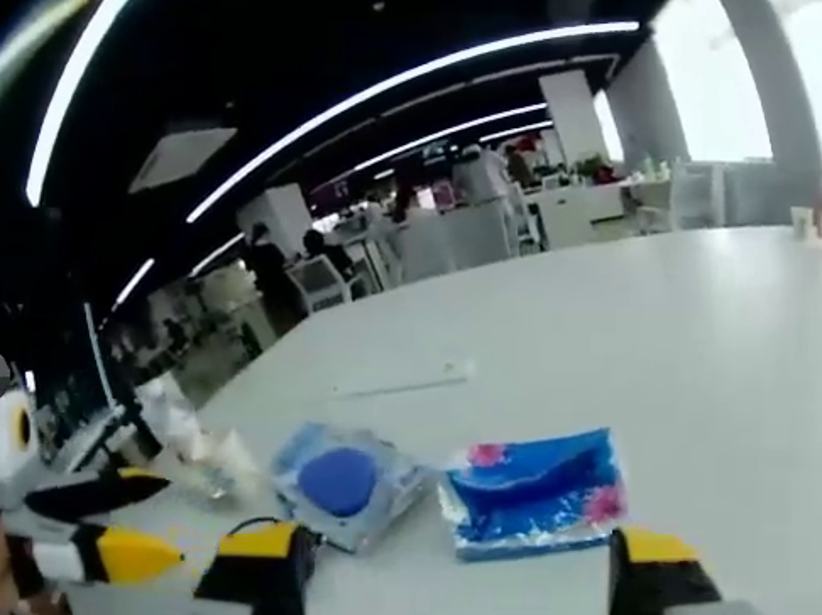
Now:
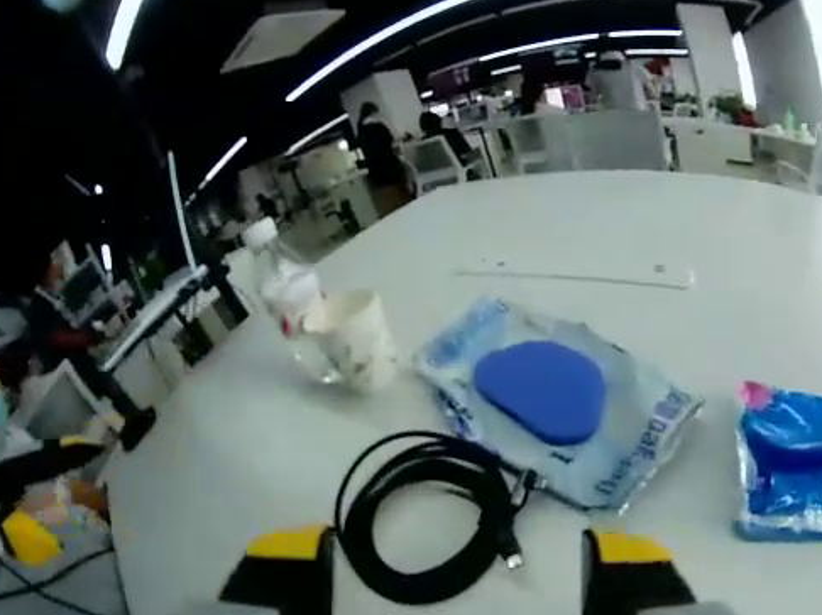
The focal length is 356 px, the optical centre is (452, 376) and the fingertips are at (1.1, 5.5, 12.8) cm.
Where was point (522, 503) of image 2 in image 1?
[315, 552]
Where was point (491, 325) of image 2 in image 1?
[310, 441]
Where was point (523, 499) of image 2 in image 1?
[315, 551]
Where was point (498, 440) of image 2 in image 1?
[309, 519]
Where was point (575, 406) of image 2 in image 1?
[353, 488]
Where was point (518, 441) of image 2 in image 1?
[320, 518]
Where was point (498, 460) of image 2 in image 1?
[307, 530]
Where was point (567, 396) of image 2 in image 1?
[349, 482]
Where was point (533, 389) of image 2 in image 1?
[330, 482]
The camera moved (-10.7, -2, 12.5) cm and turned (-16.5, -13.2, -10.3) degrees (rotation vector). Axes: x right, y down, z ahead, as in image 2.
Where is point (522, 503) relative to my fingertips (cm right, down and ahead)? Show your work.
In image 1: (315, 552)
Lens distortion: too large to triangulate
Depth ≈ 18.3 cm
Right of the camera ≈ 3.9 cm
Down from the camera ≈ 6.9 cm
Offset = (right, down, depth) − fingertips = (3.9, 6.9, 18.3) − (1.1, 5.5, 12.8) = (2.8, 1.4, 5.5) cm
Would closing now pinch that exact spot? no
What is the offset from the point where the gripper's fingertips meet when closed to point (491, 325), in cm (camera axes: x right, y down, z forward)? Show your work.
In image 1: (310, 441)
Lens distortion: too large to triangulate
Depth ≈ 30.7 cm
Right of the camera = (x − centre x) × depth / focal length = (491 − 452) × 30.7 / 356 = 3.4 cm
Down from the camera = (y − centre y) × depth / focal length = (325 − 376) × 30.7 / 356 = -4.4 cm
Offset = (right, down, depth) − fingertips = (3.4, -4.4, 30.7) − (1.1, 5.5, 12.8) = (2.3, -9.9, 17.9) cm
Would closing now pinch that exact spot? no
